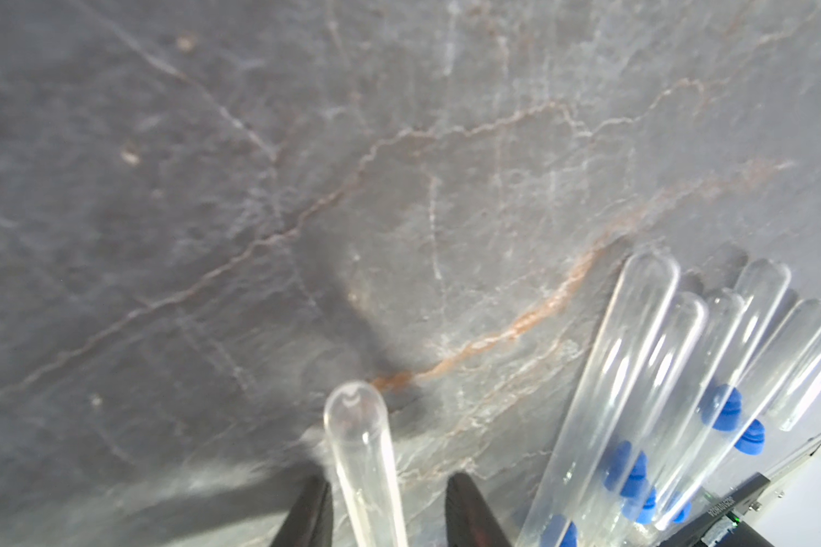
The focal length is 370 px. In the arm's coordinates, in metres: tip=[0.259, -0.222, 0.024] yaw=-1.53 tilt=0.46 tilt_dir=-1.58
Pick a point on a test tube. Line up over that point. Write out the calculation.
Test tube: at (357, 415)
Going straight down, the gripper lands at: (375, 483)
Offset right in the picture ~ -0.004 m
Offset up in the picture ~ 0.024 m
Picture right, in the arm's axes = (cos(yaw), sin(yaw)) = (cos(-1.53), sin(-1.53)) = (0.041, -0.999)
Picture up, in the arm's axes = (-sin(yaw), cos(yaw)) = (0.999, 0.041)
Move = offset right * picture right + offset up * picture up = -0.004 * (0.041, -0.999) + 0.024 * (0.999, 0.041) = (0.024, 0.005) m
Target = tip + move = (0.259, -0.222) + (0.024, 0.005) = (0.283, -0.217) m
Distance to move = sqrt(0.024**2 + 0.005**2) = 0.025 m
Lined up before moving (within 0.02 m)? 0.025 >= 0.02, so no
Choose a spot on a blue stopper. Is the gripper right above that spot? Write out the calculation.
Blue stopper: at (750, 445)
Going straight down, the gripper lands at: (375, 483)
Offset right in the picture ~ 0.265 m
Offset up in the picture ~ -0.113 m (as if seen from straight overhead; perspective puts the point's pixel above the landing spot)
Picture right, in the arm's axes = (cos(yaw), sin(yaw)) = (cos(-1.53), sin(-1.53)) = (0.041, -0.999)
Picture up, in the arm's axes = (-sin(yaw), cos(yaw)) = (0.999, 0.041)
Move = offset right * picture right + offset up * picture up = 0.265 * (0.041, -0.999) + (-0.113) * (0.999, 0.041) = (-0.102, -0.269) m
Target = tip + move = (0.259, -0.222) + (-0.102, -0.269) = (0.157, -0.491) m
Distance to move = sqrt((-0.102)**2 + (-0.269)**2) = 0.288 m
Lined up (within 0.02 m)? 0.288 >= 0.02, so no
